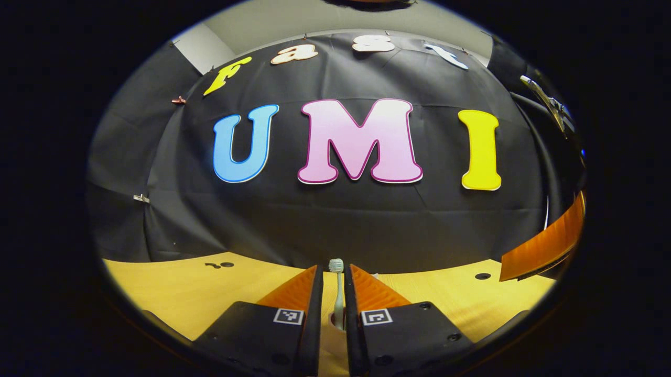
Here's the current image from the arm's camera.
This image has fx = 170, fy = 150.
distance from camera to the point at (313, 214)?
51.4 cm
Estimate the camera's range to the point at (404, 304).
6.7 cm
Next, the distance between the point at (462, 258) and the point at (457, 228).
14.8 cm
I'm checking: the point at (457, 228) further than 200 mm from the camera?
Yep
